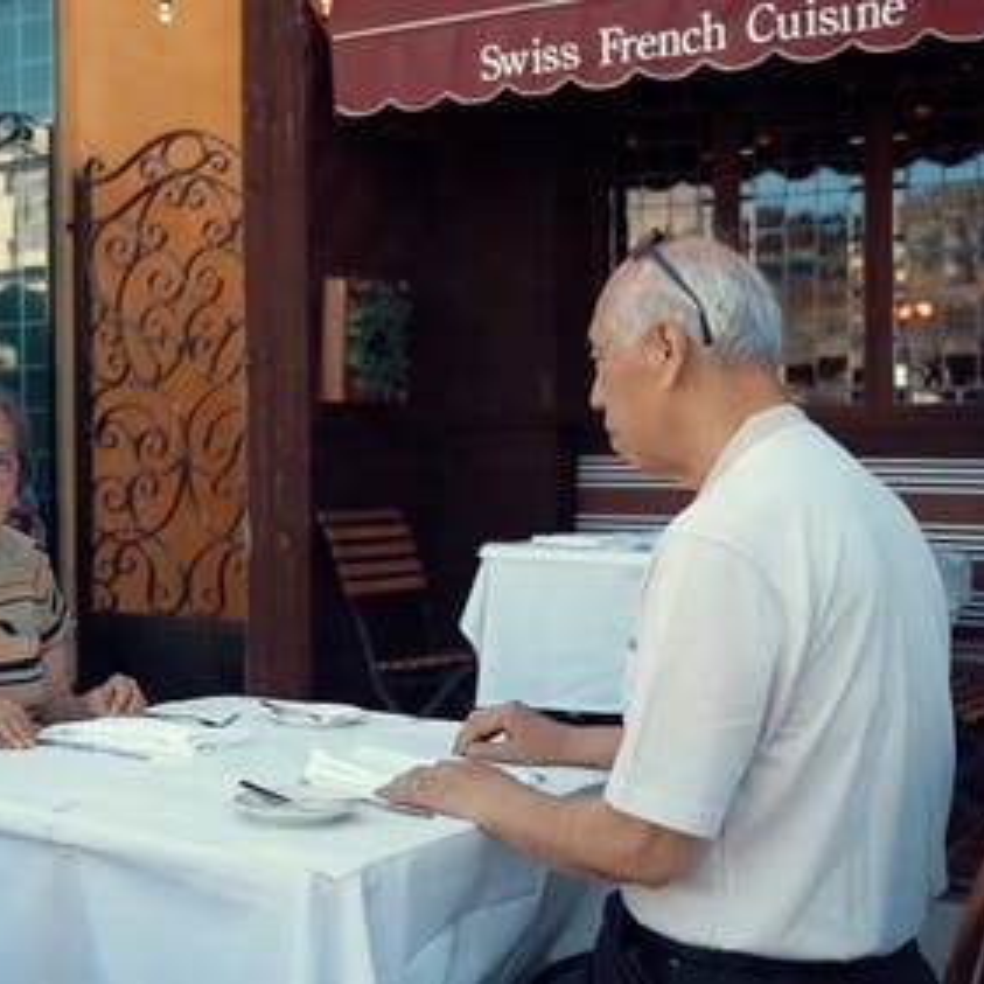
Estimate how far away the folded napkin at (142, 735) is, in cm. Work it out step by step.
Endpoints: (39, 737), (247, 737)
True size ≈ 30.5 cm
Size in the image = 247 - 39 = 208 px
Focal length ≈ 1760 px
Distance from the camera = focal length * true size / size in the image = 1760 * 30.5 / 208 = 258.1 cm
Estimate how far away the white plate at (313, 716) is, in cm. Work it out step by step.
Endpoints: (262, 711), (367, 720)
True size ≈ 17.2 cm
Size in the image = sqrt((367 - 262)^2 + (720 - 711)^2) = 105 px
Distance from the camera = focal length * true size / size in the image = 1760 * 17.2 / 105 = 288.3 cm
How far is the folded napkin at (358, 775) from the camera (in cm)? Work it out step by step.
Endpoints: (305, 762), (431, 762)
True size ≈ 16.5 cm
Size in the image = 431 - 305 = 126 px
Distance from the camera = focal length * true size / size in the image = 1760 * 16.5 / 126 = 230.5 cm
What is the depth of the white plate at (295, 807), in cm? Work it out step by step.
Endpoints: (232, 804), (354, 816)
True size ≈ 14.4 cm
Size in the image = sqrt((354 - 232)^2 + (816 - 804)^2) = 123 px
Distance from the camera = focal length * true size / size in the image = 1760 * 14.4 / 123 = 206.0 cm
